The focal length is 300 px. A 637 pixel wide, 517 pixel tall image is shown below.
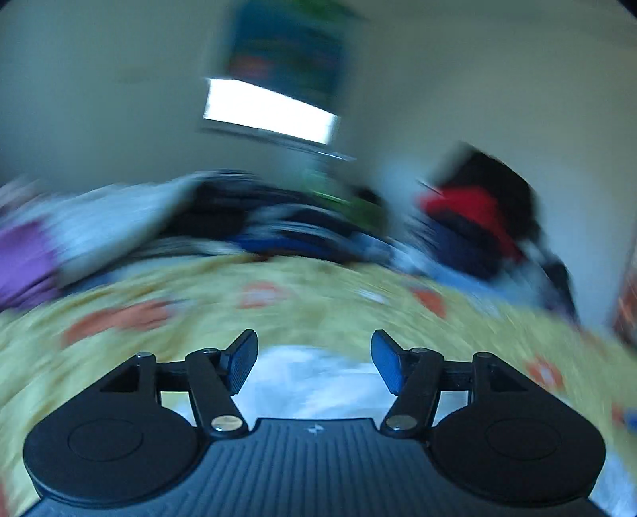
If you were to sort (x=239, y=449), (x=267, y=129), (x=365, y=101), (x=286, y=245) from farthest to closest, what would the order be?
(x=365, y=101) → (x=267, y=129) → (x=286, y=245) → (x=239, y=449)

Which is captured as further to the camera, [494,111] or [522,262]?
[494,111]

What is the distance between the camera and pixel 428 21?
203.4cm

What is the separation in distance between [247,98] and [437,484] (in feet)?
7.249

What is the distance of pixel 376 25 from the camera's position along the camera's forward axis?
2.145 meters

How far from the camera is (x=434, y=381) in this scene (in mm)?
77

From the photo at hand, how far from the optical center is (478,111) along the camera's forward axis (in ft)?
6.337

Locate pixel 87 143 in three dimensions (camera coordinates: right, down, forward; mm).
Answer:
(-1302, -695, 1245)

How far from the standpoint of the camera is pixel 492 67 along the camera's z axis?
5.775ft

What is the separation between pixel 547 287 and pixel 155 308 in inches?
76.38

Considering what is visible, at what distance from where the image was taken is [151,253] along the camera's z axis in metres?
0.672

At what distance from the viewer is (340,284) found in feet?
2.074

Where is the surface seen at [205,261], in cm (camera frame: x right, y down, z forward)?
(-23.8, -0.7, 62.8)

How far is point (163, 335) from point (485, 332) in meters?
0.599

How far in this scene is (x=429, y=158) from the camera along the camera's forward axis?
2.292 m

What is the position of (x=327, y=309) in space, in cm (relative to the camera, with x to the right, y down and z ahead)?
(2.4, 7.6, 51.1)

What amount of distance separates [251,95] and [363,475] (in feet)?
7.287

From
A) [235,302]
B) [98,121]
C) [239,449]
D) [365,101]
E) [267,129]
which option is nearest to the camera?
[239,449]

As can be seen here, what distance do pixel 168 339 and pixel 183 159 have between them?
1694mm

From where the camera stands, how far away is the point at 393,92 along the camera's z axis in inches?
96.09

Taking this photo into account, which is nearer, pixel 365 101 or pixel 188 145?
pixel 188 145

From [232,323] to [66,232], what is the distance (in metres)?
0.506

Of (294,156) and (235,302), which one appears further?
(294,156)
